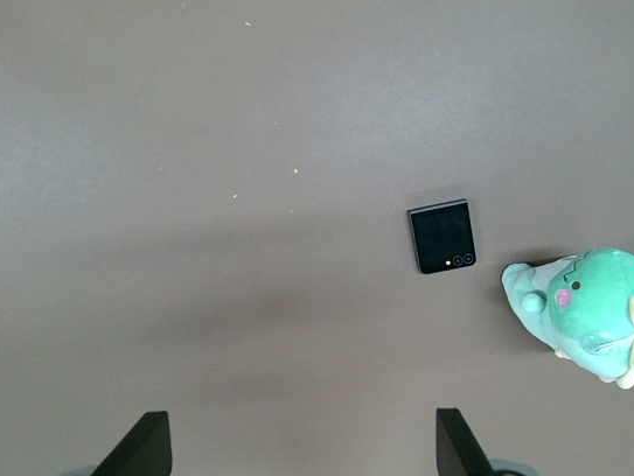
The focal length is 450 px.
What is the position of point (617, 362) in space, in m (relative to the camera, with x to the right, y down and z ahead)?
(0.274, 0.114, 0.396)

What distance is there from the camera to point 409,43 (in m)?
0.53

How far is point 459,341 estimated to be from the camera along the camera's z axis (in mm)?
581

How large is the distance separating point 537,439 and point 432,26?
55.3 centimetres

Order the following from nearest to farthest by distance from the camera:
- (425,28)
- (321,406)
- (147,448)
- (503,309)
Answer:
(147,448), (425,28), (503,309), (321,406)

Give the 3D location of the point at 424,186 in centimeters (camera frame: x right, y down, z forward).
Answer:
(13.2, -6.3, 55.3)

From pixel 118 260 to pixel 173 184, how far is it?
0.13 m

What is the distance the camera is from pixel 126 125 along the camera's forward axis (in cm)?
56.7

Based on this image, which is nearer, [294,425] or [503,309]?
[503,309]

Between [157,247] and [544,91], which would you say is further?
[157,247]

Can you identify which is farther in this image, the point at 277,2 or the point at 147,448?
the point at 277,2

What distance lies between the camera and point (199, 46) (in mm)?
545

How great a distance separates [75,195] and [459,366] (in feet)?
1.79

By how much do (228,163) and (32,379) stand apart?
0.42 metres

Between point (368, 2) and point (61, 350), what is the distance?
600 mm

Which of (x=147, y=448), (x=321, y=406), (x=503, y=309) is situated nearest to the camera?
(x=147, y=448)

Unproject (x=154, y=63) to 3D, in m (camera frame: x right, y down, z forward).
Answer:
(-0.194, -0.209, 0.553)

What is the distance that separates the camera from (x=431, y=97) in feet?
1.76

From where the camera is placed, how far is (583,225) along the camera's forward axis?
0.55 metres

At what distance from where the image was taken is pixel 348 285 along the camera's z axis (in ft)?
1.90

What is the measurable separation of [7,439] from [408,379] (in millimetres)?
583

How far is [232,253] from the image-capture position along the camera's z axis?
58.4cm

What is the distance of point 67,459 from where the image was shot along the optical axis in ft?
2.15
